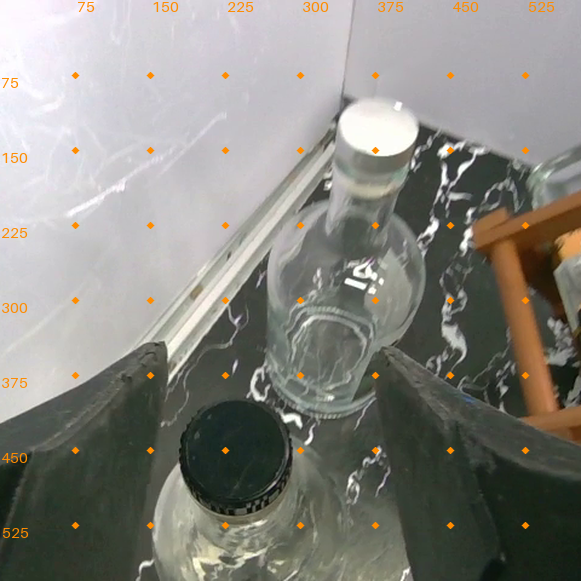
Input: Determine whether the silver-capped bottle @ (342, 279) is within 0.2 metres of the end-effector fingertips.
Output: Yes
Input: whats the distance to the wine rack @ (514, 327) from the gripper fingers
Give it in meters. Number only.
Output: 0.159
